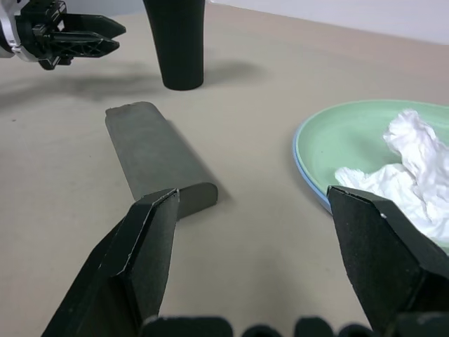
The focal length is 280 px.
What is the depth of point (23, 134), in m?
0.28
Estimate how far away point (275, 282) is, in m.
0.16
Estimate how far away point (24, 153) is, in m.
0.26
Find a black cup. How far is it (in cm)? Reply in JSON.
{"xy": [177, 20], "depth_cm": 28.7}
